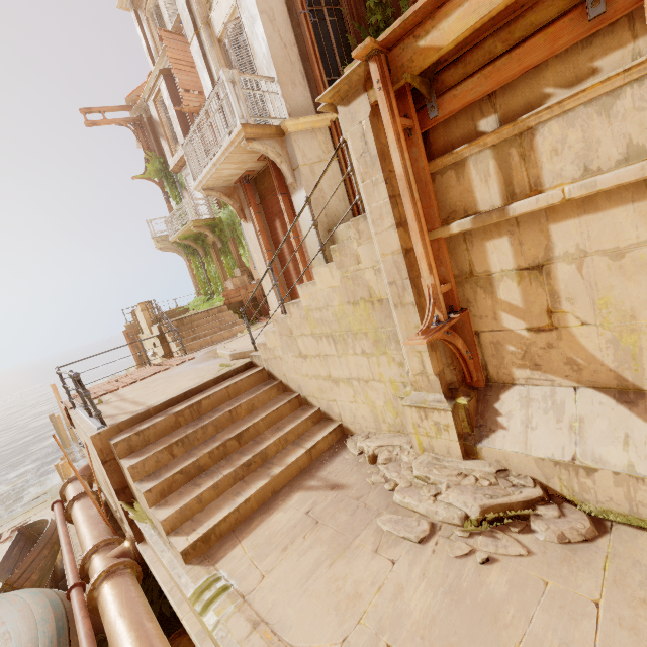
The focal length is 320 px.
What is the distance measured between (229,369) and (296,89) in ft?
21.1

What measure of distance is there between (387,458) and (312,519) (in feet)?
4.09

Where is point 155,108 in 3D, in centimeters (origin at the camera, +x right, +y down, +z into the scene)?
(-959, -1224, 1844)

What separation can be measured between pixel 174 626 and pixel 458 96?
790 cm

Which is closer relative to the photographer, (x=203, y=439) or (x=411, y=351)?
(x=411, y=351)

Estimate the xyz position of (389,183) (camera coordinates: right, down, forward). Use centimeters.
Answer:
(69, -146, 337)

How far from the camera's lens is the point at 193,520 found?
13.8 feet

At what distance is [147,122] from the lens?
20.1 meters

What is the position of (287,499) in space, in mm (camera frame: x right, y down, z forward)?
(-488, 2399, 4398)

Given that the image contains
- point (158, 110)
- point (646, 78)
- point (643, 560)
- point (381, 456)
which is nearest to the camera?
point (646, 78)

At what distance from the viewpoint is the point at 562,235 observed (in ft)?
9.21

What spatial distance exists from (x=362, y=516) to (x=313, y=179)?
670cm

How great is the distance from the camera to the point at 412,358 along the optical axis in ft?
12.6

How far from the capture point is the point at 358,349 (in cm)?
479

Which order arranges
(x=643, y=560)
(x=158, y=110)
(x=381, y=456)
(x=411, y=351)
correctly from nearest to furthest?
(x=643, y=560) < (x=411, y=351) < (x=381, y=456) < (x=158, y=110)

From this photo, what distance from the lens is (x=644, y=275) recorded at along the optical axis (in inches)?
100.0

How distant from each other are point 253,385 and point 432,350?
412cm

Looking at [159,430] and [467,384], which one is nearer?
[467,384]

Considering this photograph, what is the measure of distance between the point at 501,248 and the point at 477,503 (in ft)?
8.27

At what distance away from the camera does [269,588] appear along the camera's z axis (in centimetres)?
319

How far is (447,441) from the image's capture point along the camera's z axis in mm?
3732

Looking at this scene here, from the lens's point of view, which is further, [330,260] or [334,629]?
[330,260]

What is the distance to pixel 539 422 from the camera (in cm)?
324
